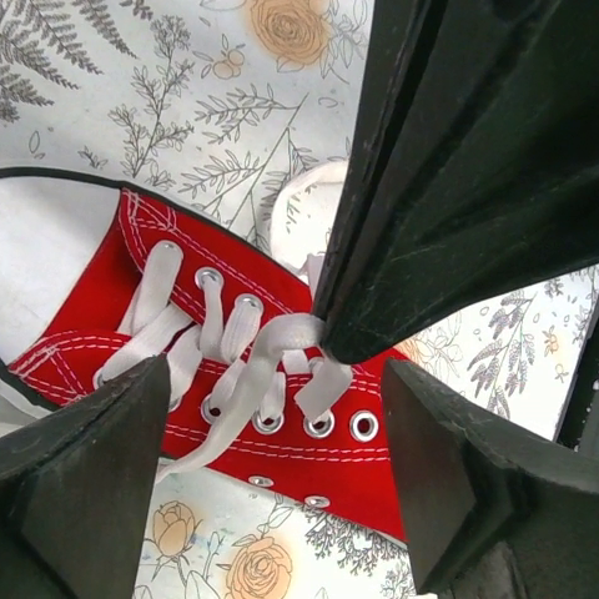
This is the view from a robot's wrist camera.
**Question:** Would you say the shoe @ x=73, y=277 is left or right of the gripper?
**Answer:** left

**Question:** how much further does the gripper need to advance to be level with the shoe @ x=73, y=277
Report lengths in millimetres. Number only.
**Answer:** 28

